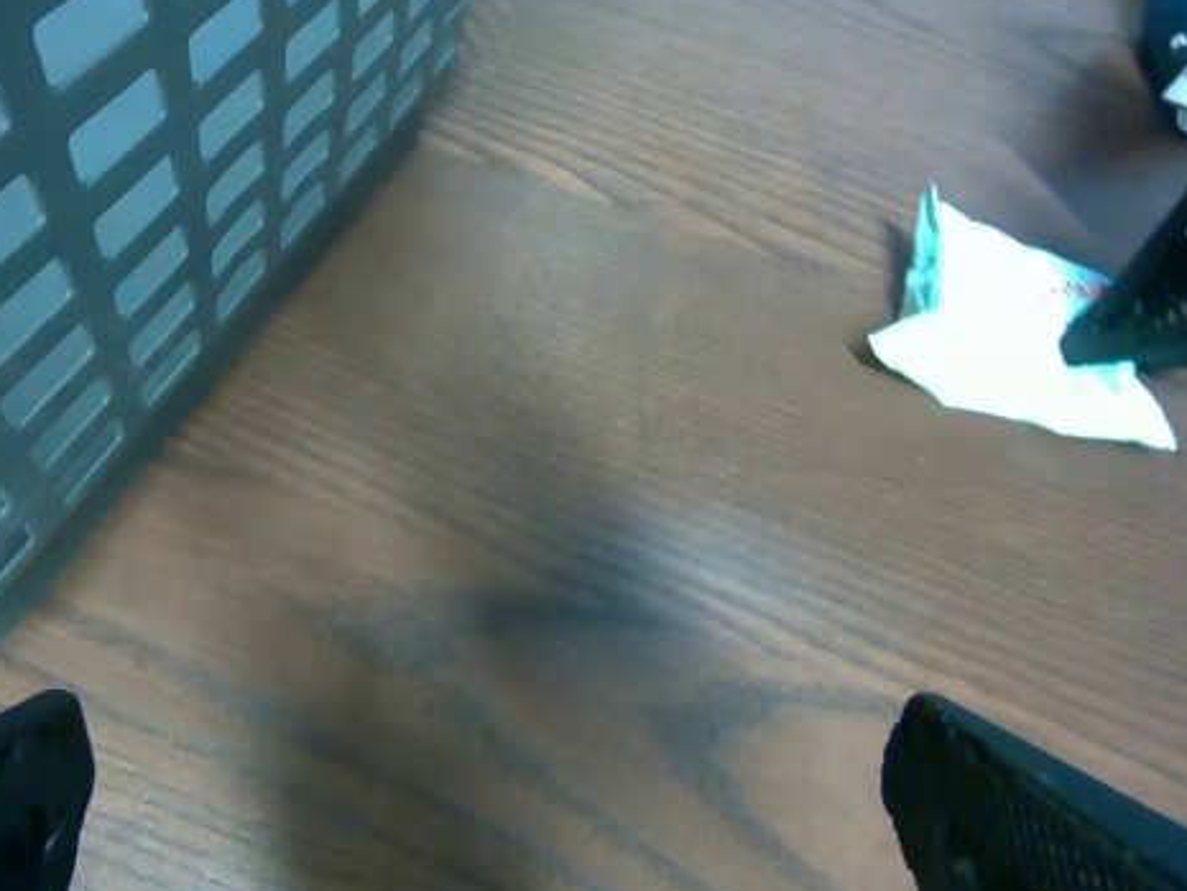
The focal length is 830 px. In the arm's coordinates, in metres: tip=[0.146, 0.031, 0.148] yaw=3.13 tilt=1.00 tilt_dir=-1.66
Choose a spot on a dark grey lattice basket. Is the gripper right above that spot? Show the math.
Dark grey lattice basket: pixel (11, 182)
Going straight down, the gripper lands at: (404, 858)
Offset right in the image ≈ -0.085 m
Offset up in the image ≈ 0.100 m
Image right, in the arm's axes = (cos(yaw), sin(yaw)) = (cos(3.13), sin(3.13)) = (-1.000, 0.012)
Image up, in the arm's axes = (-sin(yaw), cos(yaw)) = (-0.012, -1.000)
Move = offset right × image right + offset up × image up = -0.085 × (-1.000, 0.012) + 0.100 × (-0.012, -1.000) = (0.084, -0.101) m
Goal = tip + move = (0.146, 0.031) + (0.084, -0.101) = (0.230, -0.070) m
Distance to move = √(0.084² + (-0.101)²) = 0.131 m
Lined up (within 0.02 m)? 0.131 ≥ 0.02, so no
